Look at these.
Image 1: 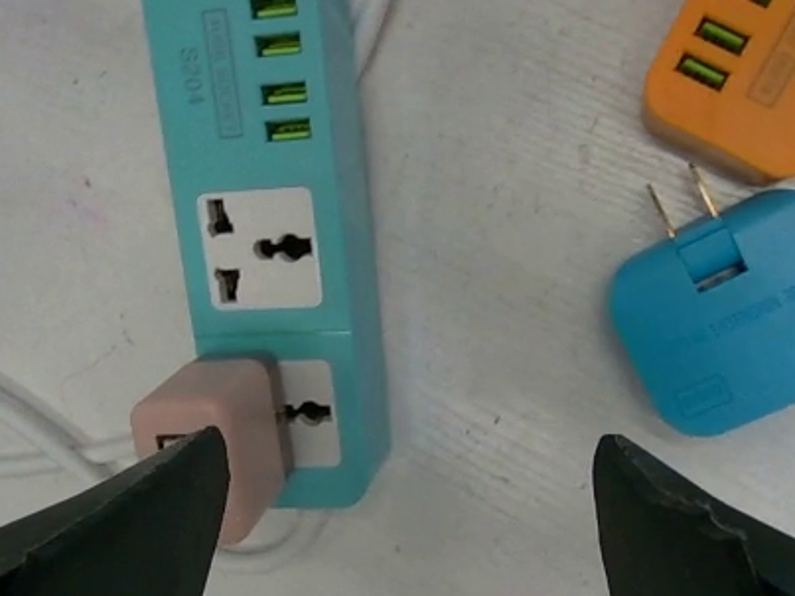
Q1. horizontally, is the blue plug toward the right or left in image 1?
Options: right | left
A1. right

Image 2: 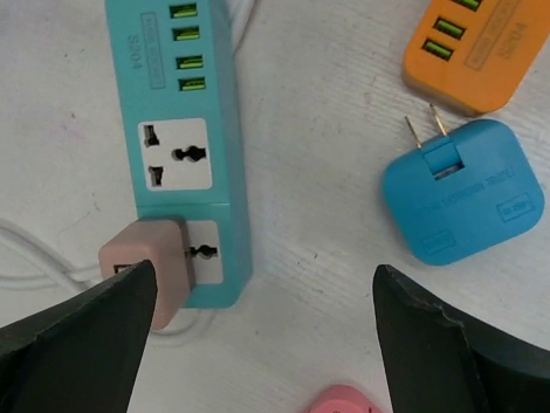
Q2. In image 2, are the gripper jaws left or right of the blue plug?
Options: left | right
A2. left

